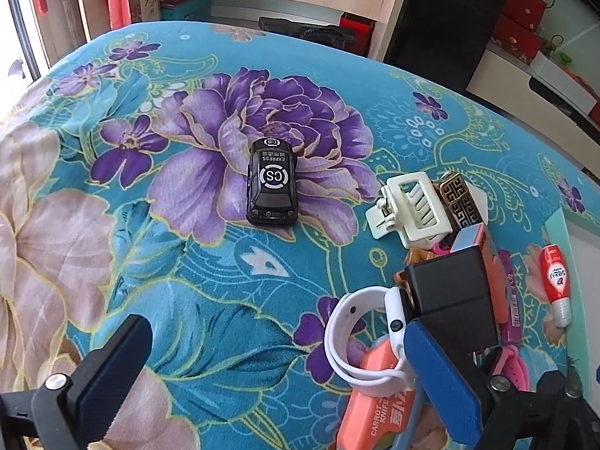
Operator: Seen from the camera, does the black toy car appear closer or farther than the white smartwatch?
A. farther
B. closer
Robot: A.
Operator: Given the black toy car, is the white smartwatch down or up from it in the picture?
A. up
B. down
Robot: B.
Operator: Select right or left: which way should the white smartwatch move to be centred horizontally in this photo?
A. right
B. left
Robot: B.
